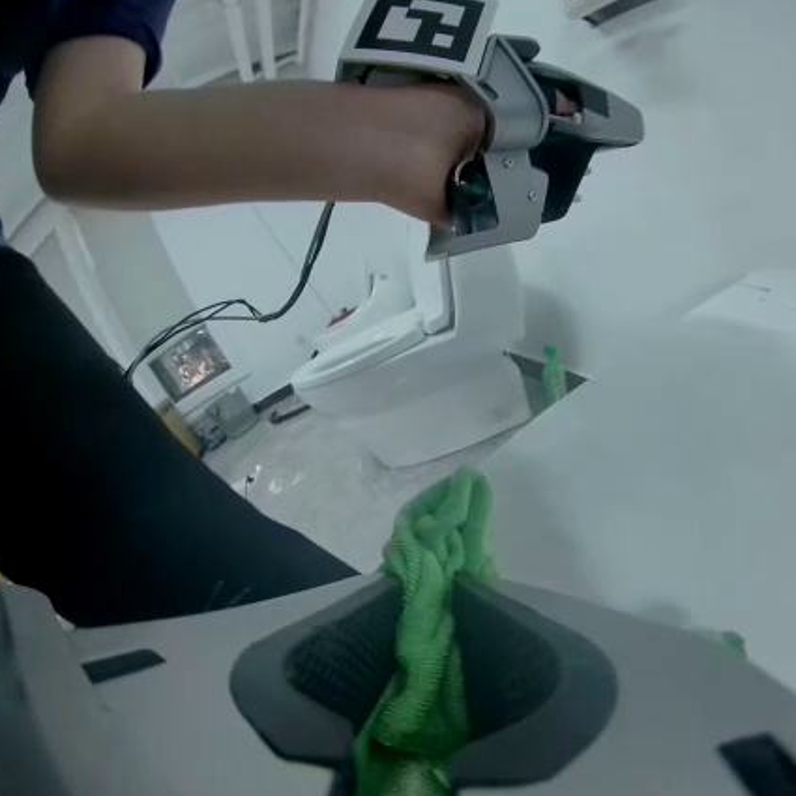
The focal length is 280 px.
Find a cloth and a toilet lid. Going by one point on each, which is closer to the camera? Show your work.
Cloth: at (435, 542), depth: about 10.7 cm
Toilet lid: at (381, 341), depth: about 82.8 cm
Comparison: 10.7 < 82.8
Closer to the camera: cloth
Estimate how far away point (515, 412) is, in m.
1.02
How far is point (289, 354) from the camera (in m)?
2.37
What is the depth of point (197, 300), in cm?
200.4
